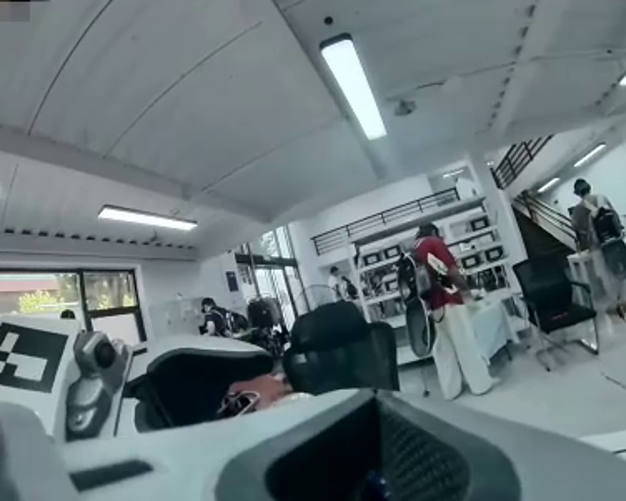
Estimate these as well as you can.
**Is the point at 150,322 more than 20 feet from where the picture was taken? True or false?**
false

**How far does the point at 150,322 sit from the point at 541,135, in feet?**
22.0

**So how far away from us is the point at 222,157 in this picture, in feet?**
8.7

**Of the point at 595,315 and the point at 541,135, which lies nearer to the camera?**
point at 595,315

